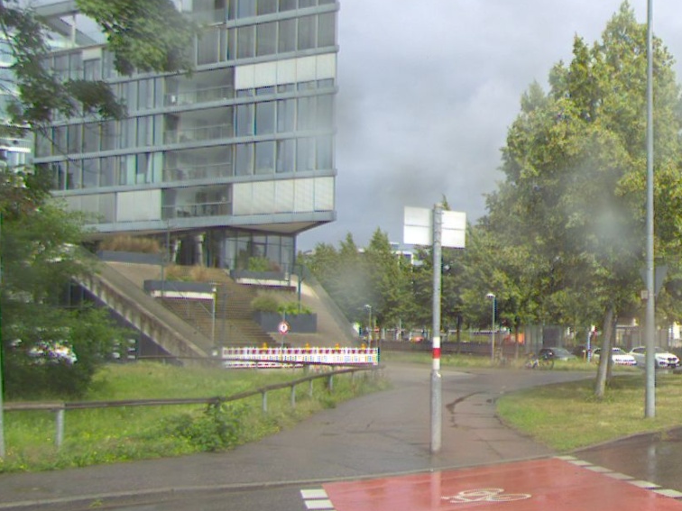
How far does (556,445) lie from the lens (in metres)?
13.0

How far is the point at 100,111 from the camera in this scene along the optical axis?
16.1 meters

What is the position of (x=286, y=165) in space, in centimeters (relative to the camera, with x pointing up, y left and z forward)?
(630, 369, 6826)

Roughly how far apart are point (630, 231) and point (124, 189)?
2420 inches

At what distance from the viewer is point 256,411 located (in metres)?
15.6

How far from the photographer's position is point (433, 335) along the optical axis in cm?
1279

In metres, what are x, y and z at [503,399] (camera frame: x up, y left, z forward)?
(-3.32, -3.90, 20.89)

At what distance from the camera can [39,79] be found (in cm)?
1463

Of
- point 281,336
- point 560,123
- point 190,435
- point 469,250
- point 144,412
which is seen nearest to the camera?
point 190,435

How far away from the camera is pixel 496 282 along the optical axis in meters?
63.6

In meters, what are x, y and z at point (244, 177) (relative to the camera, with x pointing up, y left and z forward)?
(5.58, 6.89, 70.66)

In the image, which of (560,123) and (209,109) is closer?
(560,123)

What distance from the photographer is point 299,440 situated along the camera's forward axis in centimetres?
1273

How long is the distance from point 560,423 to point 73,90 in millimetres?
9296

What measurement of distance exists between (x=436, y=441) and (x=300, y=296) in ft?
148

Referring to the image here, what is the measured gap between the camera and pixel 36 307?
25108 mm

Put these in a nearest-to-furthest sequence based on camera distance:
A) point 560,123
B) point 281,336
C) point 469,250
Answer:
point 560,123
point 281,336
point 469,250

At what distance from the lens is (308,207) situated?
66971 mm

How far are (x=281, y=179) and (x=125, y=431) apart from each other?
185ft

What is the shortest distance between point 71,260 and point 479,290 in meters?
43.9

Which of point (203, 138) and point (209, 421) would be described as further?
point (203, 138)

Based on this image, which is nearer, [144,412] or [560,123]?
[144,412]

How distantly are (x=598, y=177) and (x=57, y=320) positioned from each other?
14.1m
